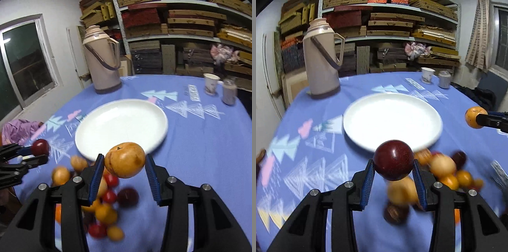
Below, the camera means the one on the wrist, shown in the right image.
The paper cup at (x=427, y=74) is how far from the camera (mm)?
The camera is 575 mm from the paper cup at (x=427, y=74).
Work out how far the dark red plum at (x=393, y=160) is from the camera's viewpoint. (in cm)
Its depth is about 9.8 cm.
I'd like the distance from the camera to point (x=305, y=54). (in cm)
36.0 cm from the camera.
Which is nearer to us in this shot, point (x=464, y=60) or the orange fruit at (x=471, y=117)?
That's the orange fruit at (x=471, y=117).
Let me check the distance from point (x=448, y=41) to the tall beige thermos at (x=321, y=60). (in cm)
It's about 170.8 cm.
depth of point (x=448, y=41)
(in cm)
Looks like 118.2 cm.
